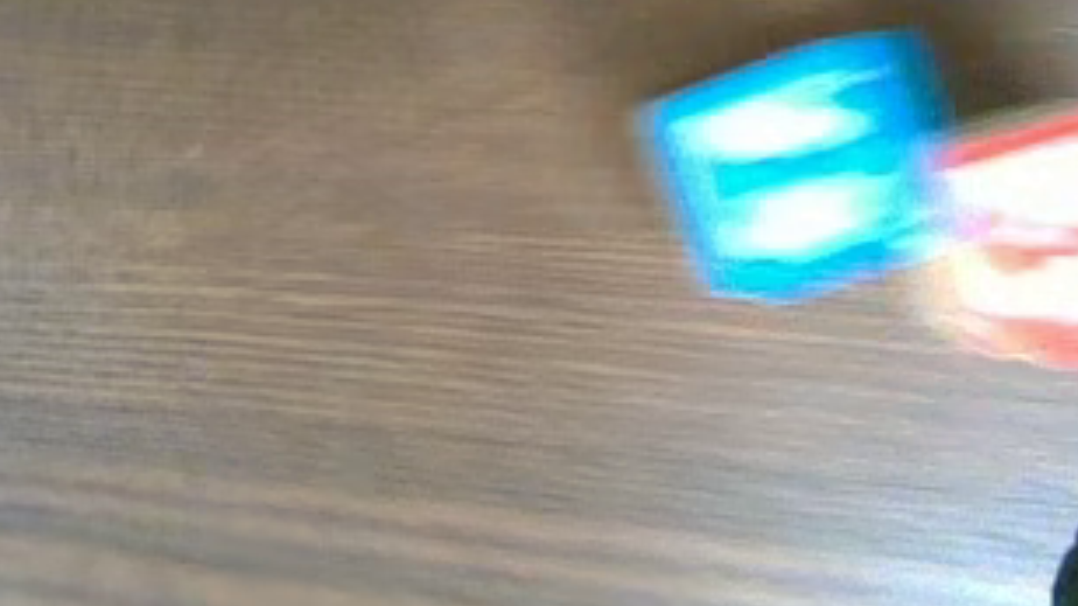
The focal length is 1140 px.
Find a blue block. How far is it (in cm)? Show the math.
Location: (799, 145)
Opposite edges: (773, 57), (849, 283)
Span in the image = sqrt((849 - 773)^2 + (283 - 57)^2) = 238 px
True span ≈ 3.4 cm
Depth = focal length * true span / span in the image = 1140 * 3.4 / 238 = 16.3 cm
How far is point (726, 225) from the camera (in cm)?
16.4
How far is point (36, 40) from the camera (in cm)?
20.6
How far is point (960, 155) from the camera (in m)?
0.161
